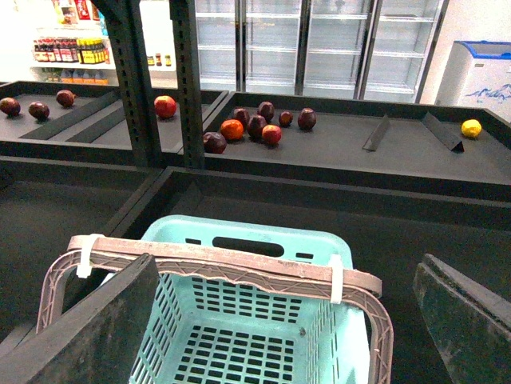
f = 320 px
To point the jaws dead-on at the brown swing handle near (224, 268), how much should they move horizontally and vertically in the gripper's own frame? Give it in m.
left 0.033 m and down 0.107 m
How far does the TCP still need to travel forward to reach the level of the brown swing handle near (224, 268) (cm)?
11.3 cm
